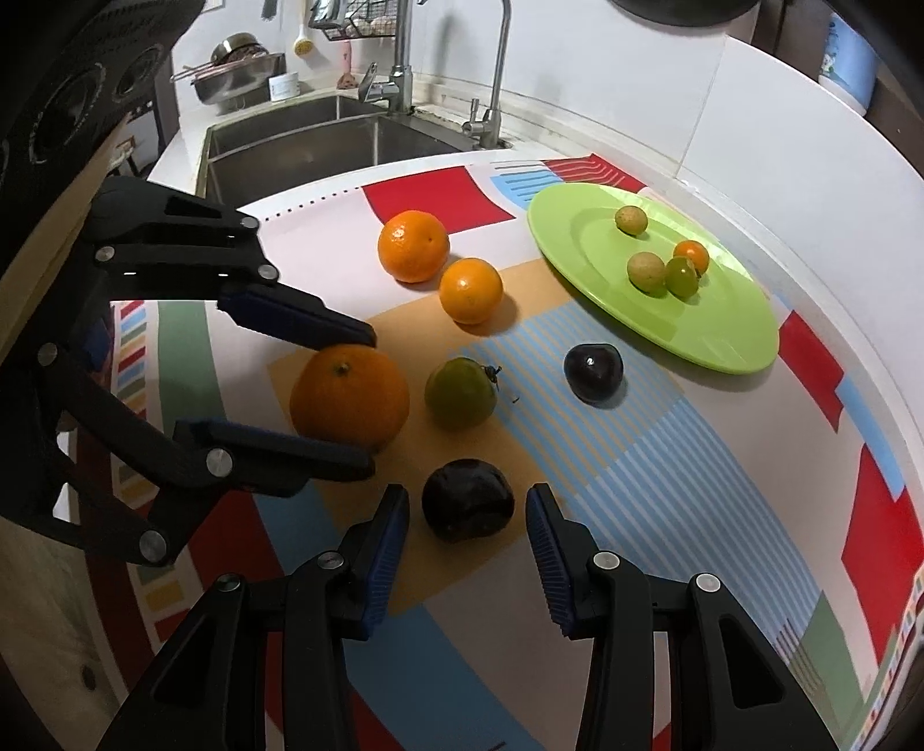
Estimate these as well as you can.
[request] When the steel sink seen at column 301, row 139 is dragged toward the photo's centre, which side of it trails, left or right?
[reply] left
[request] Taking x to grow rightward, would the offset dx = x_centre - x_object for the steel sink seen at column 301, row 139 be positive or negative?
[reply] positive
[request] In a vertically flipped version of this photo, is the cloth seen at column 722, row 463 on the right or left?
[reply] right
